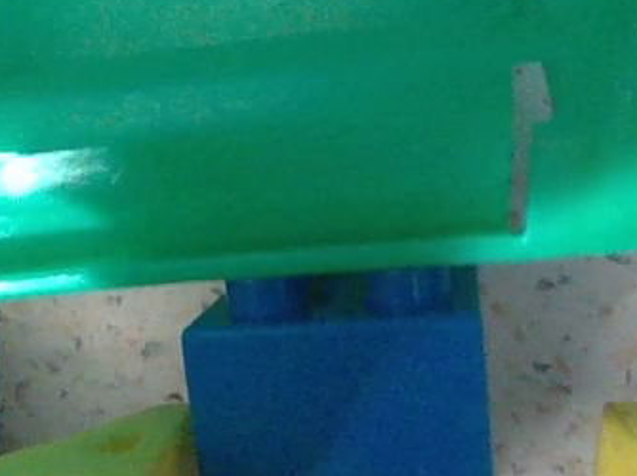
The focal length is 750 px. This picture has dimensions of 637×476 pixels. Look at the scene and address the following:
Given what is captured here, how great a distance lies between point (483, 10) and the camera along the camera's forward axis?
9.5cm

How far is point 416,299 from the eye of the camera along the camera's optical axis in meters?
0.078

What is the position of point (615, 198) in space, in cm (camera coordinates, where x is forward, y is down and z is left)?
(6.5, -0.3, -2.7)

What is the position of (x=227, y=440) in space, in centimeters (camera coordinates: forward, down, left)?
(8.3, 2.1, 0.9)

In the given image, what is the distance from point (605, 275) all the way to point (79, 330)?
0.079 meters

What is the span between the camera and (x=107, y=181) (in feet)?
0.229

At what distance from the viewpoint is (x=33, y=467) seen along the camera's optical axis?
0.258 ft

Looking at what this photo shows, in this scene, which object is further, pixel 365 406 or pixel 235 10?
pixel 235 10

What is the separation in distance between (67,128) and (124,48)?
43 millimetres

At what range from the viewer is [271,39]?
0.100 m

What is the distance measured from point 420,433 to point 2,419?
0.250 feet

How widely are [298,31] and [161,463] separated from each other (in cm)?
5.6

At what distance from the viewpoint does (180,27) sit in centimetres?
10.3

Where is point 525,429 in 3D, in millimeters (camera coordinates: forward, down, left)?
(109, 28, -30)

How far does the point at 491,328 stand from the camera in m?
0.107

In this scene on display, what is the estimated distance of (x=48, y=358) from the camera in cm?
12.2

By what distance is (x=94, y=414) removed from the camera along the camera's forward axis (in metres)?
0.122

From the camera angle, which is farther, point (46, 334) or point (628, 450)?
point (46, 334)

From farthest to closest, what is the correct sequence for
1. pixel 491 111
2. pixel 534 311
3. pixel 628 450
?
pixel 534 311 > pixel 628 450 > pixel 491 111

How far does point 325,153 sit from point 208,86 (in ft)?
0.037

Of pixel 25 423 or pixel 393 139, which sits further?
pixel 25 423

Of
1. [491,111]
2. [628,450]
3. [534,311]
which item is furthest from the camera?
[534,311]
